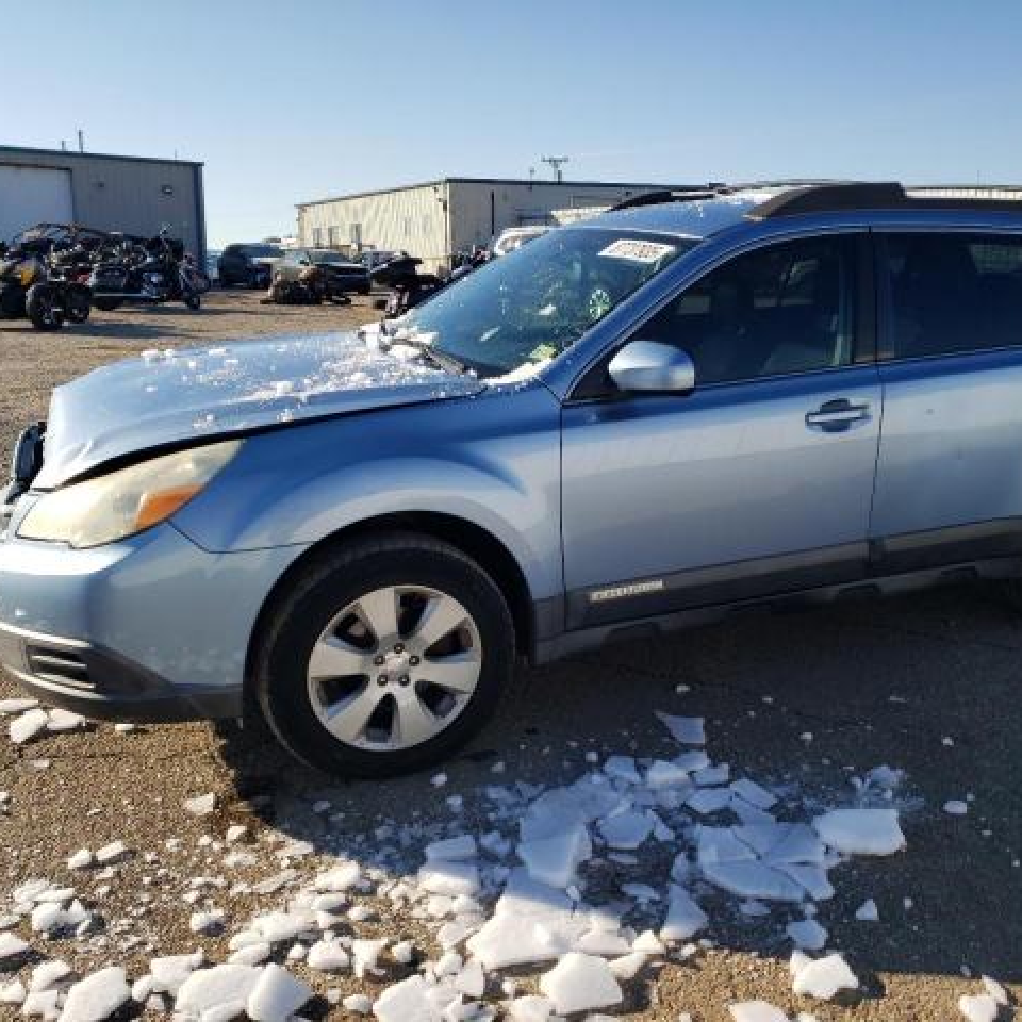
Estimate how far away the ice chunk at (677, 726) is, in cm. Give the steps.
Edge pixels: (656, 716), (704, 723)
Physical size ~ 16.5 cm
Apparent size = sqrt((704 - 656)**2 + (723 - 716)**2) = 49 px
Focal length ~ 1090 px
Depth = focal length * physical size / apparent size = 1090 * 16.5 / 49 = 367.0 cm
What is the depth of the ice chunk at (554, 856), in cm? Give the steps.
Edge pixels: (523, 867), (591, 844)
Physical size ~ 19.3 cm
Apparent size = sqrt((591 - 523)**2 + (867 - 844)**2) = 72 px
Depth = focal length * physical size / apparent size = 1090 * 19.3 / 72 = 292.2 cm
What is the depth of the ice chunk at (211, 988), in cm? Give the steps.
Edge pixels: (176, 994), (255, 981)
Physical size ~ 17.7 cm
Apparent size = sqrt((255 - 176)**2 + (994 - 981)**2) = 80 px
Depth = focal length * physical size / apparent size = 1090 * 17.7 / 80 = 241.2 cm
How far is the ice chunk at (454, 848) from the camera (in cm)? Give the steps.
Edge pixels: (425, 857), (477, 844)
Physical size ~ 14.7 cm
Apparent size = sqrt((477 - 425)**2 + (857 - 844)**2) = 54 px
Depth = focal length * physical size / apparent size = 1090 * 14.7 / 54 = 296.7 cm
